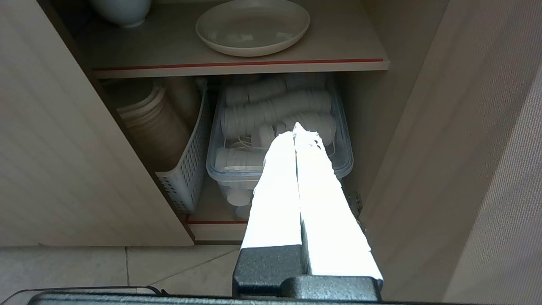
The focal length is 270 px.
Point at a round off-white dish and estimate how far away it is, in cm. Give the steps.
Location: (247, 28)
Endpoints: (196, 28), (307, 28)
Apparent size = 307 − 196 = 111 px
Real size ≈ 19.6 cm
Depth = focal length × real size ÷ apparent size = 270 × 19.6 ÷ 111 = 47.7 cm
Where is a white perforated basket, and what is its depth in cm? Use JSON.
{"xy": [181, 180], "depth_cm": 62.3}
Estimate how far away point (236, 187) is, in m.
0.584
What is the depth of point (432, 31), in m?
0.299
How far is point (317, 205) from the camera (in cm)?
8.4
